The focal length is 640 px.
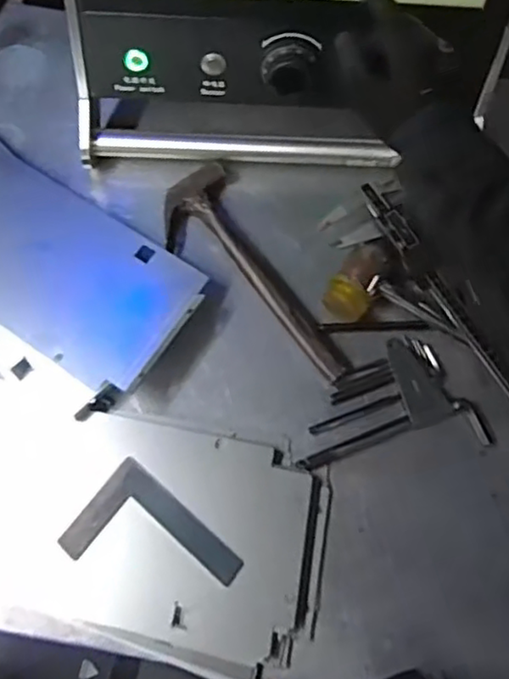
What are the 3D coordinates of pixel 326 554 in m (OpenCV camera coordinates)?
(0.060, 0.169, 0.601)

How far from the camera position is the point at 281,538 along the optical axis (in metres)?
0.585

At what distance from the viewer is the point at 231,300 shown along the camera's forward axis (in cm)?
66.5

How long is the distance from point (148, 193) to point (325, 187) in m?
0.197

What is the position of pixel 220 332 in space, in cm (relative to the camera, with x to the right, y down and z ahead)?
(-3.3, -1.2, 65.8)

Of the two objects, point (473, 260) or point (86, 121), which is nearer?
point (473, 260)

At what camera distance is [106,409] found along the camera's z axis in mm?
614

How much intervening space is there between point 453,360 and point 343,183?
0.700ft

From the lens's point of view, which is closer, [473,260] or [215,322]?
[473,260]

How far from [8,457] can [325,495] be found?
275 mm

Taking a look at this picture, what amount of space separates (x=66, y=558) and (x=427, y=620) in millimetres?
293

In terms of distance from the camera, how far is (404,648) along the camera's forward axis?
582 mm

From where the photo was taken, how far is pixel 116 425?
0.610 m

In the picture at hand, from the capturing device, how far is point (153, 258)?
2.113 feet

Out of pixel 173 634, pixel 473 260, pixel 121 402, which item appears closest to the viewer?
pixel 473 260

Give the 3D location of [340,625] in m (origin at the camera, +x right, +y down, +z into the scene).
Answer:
(0.069, 0.215, 0.585)

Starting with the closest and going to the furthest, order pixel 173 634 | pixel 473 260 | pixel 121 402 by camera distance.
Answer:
1. pixel 473 260
2. pixel 173 634
3. pixel 121 402

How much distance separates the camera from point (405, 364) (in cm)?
64.3

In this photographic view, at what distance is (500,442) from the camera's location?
0.633 m

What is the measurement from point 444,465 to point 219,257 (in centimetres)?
29.0

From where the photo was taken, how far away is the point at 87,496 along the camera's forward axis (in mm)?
587

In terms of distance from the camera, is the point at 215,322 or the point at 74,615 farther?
the point at 215,322

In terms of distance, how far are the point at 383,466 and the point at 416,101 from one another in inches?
12.92
